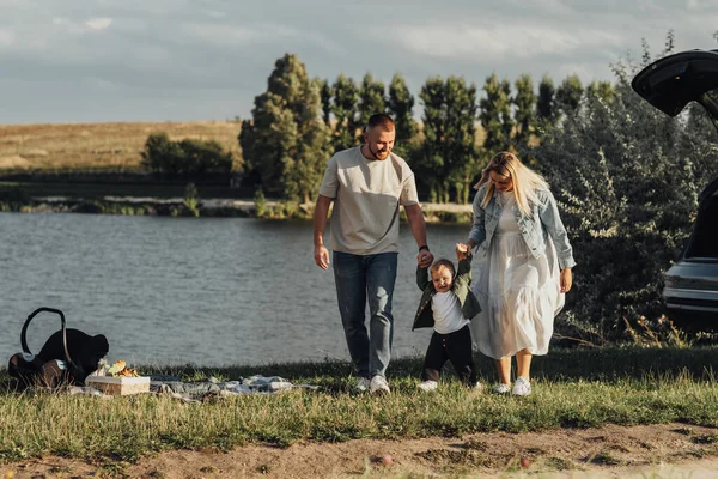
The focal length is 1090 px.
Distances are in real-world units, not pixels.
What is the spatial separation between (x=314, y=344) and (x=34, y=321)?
292 inches

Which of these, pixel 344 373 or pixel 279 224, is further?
pixel 279 224

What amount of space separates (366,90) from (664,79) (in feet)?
219

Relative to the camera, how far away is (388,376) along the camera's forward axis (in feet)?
35.9

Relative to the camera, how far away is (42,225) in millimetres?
61531

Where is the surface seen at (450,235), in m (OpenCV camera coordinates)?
(4.86, -0.22, 58.16)

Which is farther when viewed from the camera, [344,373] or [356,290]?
[344,373]

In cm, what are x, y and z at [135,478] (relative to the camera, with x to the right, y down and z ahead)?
(-133, 142, 652)

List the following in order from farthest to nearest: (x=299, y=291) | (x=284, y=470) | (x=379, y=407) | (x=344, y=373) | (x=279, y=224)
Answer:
(x=279, y=224)
(x=299, y=291)
(x=344, y=373)
(x=379, y=407)
(x=284, y=470)

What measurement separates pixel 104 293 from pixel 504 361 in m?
25.3

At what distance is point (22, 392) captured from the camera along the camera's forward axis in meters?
9.20

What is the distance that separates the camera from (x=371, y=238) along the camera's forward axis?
9.38 m

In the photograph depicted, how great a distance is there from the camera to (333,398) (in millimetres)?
8828

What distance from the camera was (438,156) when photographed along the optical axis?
3027 inches

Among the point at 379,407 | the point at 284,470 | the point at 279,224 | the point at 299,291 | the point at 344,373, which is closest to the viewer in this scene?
the point at 284,470

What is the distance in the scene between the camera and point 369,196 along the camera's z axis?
9.34 m

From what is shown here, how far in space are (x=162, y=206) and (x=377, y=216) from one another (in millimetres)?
67433

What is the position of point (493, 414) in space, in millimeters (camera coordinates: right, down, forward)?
(996, 1297, 8102)

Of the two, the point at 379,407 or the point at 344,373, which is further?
the point at 344,373

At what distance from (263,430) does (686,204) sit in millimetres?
11424

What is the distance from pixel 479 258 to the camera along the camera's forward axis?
35125 mm

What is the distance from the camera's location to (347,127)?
3049 inches

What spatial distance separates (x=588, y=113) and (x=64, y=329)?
1259 cm
